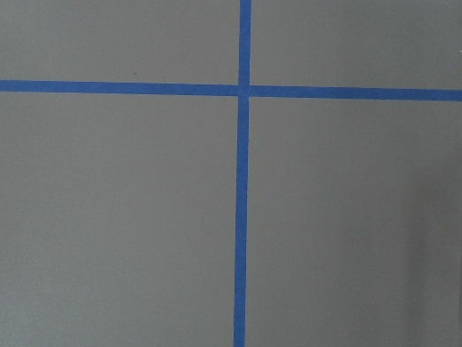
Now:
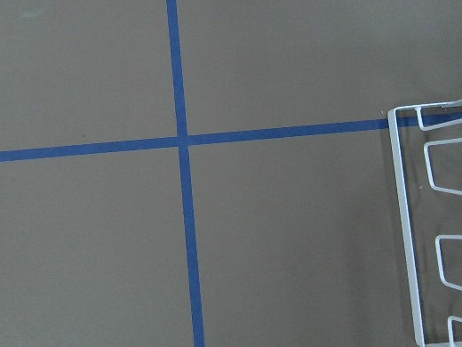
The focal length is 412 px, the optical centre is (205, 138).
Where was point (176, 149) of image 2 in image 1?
[235, 99]
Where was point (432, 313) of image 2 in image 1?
out of view
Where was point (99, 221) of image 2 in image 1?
[144, 168]
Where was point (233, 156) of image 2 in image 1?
[297, 113]
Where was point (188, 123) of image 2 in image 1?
[252, 71]
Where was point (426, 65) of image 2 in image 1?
out of view
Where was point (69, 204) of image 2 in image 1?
[113, 146]
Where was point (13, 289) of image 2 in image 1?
[46, 231]
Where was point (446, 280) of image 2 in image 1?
out of view
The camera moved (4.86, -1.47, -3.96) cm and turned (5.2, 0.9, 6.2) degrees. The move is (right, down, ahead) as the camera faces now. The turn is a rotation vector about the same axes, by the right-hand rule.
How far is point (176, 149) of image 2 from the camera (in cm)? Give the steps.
In image 1: (235, 99)
Lens distortion: small
With the camera's turn undone = (235, 99) rotated by (-5.2, -0.9, -6.2) degrees = (226, 134)
Disparity in x = 226 - 176 = 50 px
Pixels from centre = 226 - 205 = 21 px
Depth = (focal length * move right - pixels from centre * move ahead) / disparity = (412 * 4.86 - 21 * (-3.96)) / 50 = (2002.32 - (-83.16)) / 50 = 2085.48 / 50 = 41.7 cm
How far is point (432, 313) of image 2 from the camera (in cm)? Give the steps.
In image 1: out of view, so can't triangulate
Depth by eye ≈ 39.5 cm
